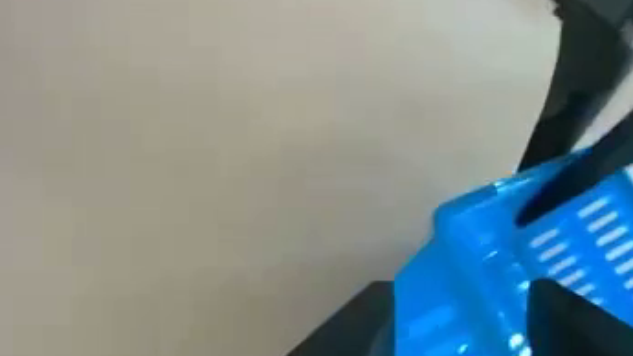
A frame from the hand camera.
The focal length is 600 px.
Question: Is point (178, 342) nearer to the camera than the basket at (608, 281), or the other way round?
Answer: The basket at (608, 281).

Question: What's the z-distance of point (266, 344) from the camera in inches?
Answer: 8.3 inches.

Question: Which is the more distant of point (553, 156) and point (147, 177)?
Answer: Point (147, 177).

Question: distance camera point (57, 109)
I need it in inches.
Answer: 9.3 inches.

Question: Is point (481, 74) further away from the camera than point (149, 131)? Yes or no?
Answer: Yes.

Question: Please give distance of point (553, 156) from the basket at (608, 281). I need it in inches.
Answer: 1.7 inches.

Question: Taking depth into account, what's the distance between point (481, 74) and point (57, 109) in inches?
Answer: 7.8 inches.

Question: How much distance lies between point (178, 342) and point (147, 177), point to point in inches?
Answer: 2.5 inches.

